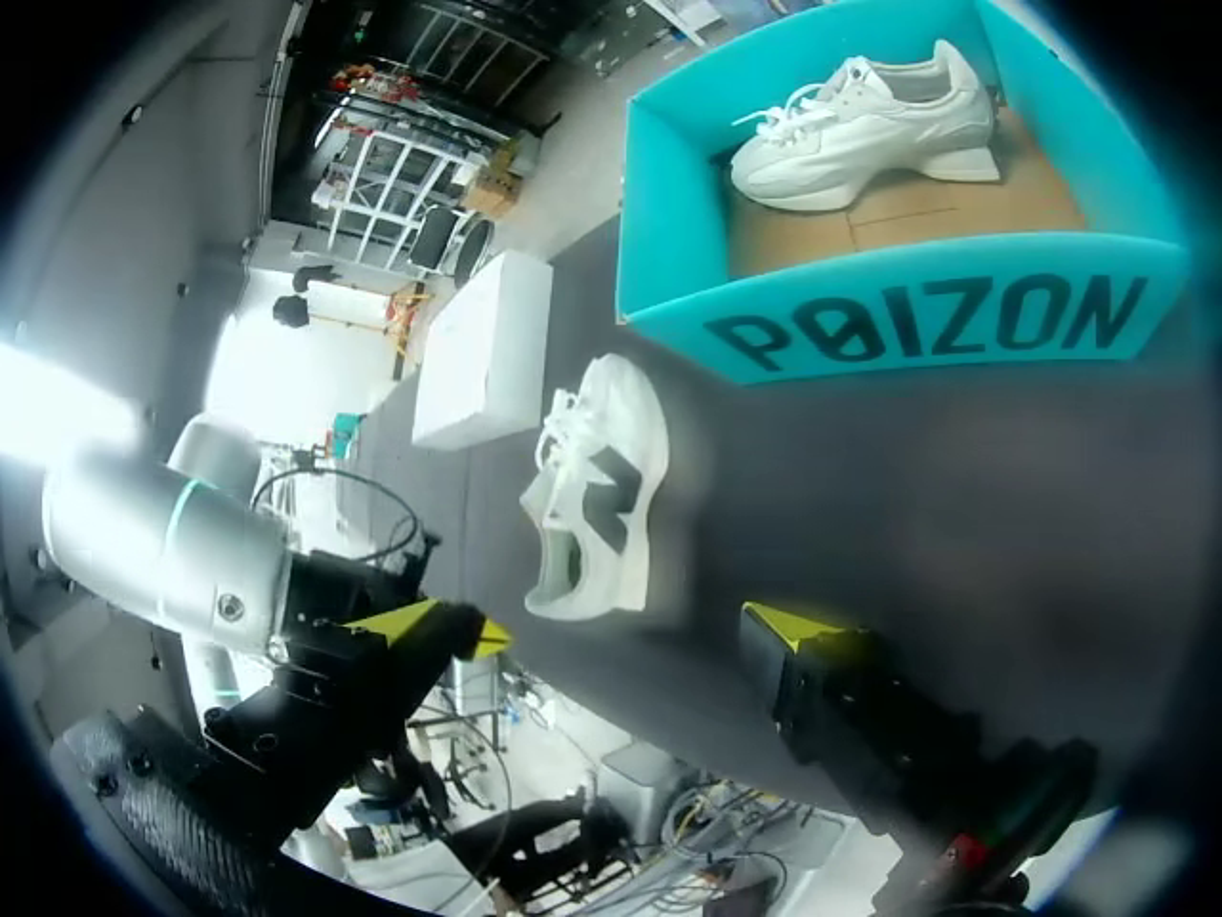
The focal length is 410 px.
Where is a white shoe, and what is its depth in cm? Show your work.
Location: (604, 447)
Edge pixels: (572, 619), (615, 355)
Size in the image = sqrt((615 - 572)^2 + (619 - 355)^2) = 267 px
Actual size ≈ 27.9 cm
Distance = focal length * actual size / size in the image = 410 * 27.9 / 267 = 42.8 cm
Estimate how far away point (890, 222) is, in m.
0.24
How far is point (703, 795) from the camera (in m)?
0.86
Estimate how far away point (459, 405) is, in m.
0.65
